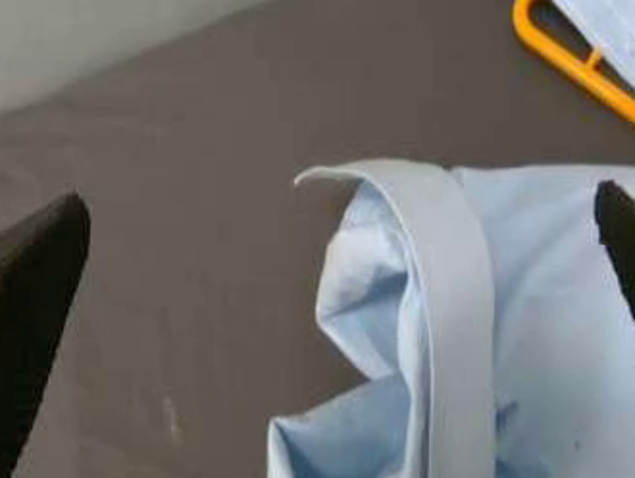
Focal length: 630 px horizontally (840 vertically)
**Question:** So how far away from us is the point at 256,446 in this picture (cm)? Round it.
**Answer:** 42

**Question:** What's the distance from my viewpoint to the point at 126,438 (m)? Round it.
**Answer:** 0.44

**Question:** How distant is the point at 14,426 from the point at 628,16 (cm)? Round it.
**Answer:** 45

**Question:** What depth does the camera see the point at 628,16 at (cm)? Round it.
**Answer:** 43

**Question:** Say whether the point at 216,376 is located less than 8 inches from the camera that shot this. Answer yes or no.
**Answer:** no

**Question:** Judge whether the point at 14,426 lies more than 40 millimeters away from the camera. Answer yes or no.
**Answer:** yes

